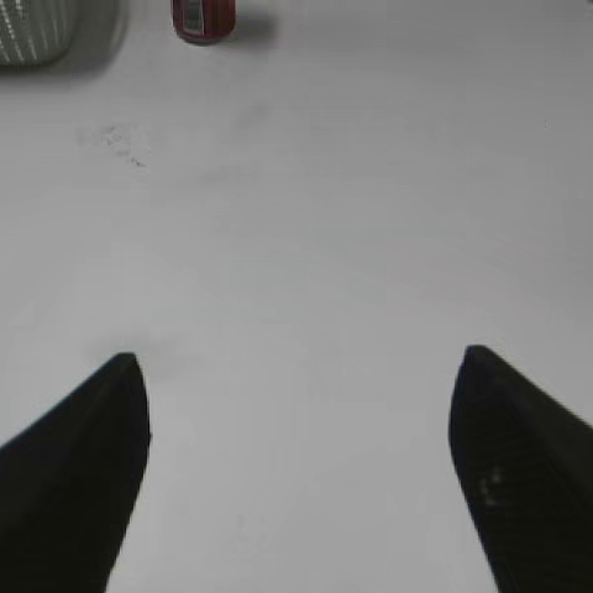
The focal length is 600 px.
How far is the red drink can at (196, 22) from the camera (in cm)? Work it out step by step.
Actual span ≈ 5.2 cm
Edges: (173, 22), (235, 22)
Apparent span = 235 − 173 = 62 px
Depth = focal length × actual span ÷ apparent span = 600 × 5.2 ÷ 62 = 50.3 cm
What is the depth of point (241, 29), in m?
0.545
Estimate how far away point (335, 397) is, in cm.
34.6
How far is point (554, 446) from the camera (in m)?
0.084
